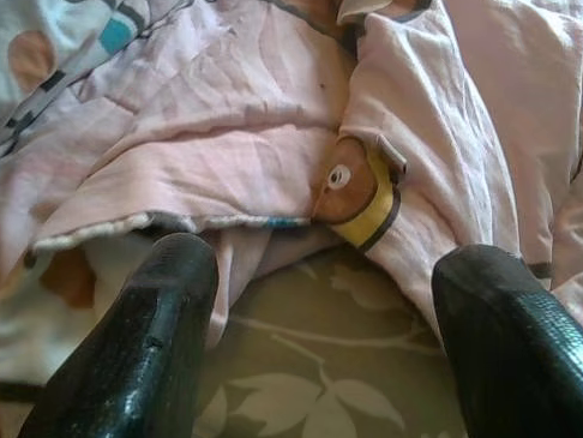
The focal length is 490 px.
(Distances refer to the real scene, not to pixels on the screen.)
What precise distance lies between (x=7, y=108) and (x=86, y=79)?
52mm

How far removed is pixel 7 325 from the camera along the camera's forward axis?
0.184 meters

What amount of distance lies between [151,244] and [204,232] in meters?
0.025

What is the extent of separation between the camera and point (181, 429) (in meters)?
0.071

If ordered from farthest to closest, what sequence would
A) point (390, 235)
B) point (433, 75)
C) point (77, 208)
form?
point (433, 75) → point (390, 235) → point (77, 208)

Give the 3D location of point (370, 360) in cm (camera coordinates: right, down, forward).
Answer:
(4.1, 7.4, 25.2)

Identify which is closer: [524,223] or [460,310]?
[460,310]

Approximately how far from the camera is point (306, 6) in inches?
13.98

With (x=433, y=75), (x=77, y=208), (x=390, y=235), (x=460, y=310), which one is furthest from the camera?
(x=433, y=75)

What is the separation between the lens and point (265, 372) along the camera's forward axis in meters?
0.250

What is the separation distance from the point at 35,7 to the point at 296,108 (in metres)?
0.161

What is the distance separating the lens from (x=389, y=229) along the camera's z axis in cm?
23.5

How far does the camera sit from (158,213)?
0.203 meters

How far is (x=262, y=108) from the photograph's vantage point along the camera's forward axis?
0.260 meters

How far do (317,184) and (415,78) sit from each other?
7.9 cm

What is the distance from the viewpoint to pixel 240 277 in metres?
0.230

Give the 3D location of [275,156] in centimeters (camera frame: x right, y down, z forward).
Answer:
(-0.9, -3.2, 25.0)

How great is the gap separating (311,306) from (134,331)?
0.653 ft

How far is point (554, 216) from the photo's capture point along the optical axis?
0.293m

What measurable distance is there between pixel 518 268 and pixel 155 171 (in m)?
0.169

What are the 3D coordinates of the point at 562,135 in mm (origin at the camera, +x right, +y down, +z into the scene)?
(167, -52, 302)

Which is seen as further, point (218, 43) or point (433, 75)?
point (218, 43)

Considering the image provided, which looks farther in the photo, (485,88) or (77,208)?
(485,88)
